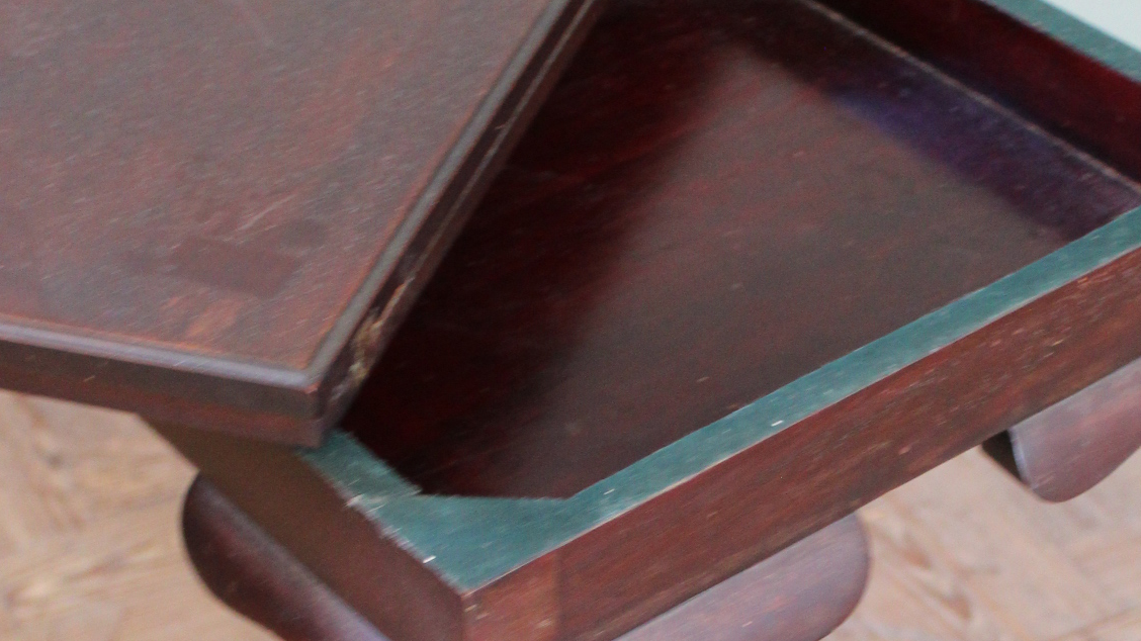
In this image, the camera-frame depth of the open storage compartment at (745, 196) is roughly 1.74 m.
